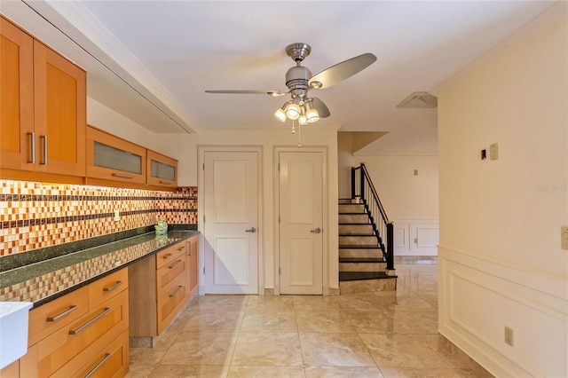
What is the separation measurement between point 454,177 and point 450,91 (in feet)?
2.45

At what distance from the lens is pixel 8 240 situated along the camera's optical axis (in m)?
1.81

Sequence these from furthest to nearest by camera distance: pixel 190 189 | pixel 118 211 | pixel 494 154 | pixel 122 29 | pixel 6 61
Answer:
pixel 190 189, pixel 118 211, pixel 494 154, pixel 122 29, pixel 6 61

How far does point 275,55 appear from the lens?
1.94m

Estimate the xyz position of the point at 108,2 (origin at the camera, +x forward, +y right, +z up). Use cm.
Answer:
(142, -89, 95)

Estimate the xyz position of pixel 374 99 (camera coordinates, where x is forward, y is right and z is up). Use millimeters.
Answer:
(2832, 918, 901)

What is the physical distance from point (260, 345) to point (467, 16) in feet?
9.39

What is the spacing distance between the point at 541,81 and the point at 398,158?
488 centimetres

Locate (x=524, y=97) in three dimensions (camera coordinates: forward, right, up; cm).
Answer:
(172, 148, 56)

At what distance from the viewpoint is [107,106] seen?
2748mm

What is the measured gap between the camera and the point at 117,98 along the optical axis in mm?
2512

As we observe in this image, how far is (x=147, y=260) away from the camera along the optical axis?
255 centimetres

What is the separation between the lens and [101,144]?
7.12ft

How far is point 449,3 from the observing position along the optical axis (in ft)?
4.73

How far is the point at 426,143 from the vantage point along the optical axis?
195 inches

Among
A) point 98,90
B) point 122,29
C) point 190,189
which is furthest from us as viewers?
point 190,189

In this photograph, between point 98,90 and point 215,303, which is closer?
point 98,90

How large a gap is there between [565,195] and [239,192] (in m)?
3.29

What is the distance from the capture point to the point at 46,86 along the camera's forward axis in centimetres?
160

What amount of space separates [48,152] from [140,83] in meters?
0.88

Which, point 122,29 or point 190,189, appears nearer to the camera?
point 122,29

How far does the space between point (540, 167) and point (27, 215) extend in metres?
3.31
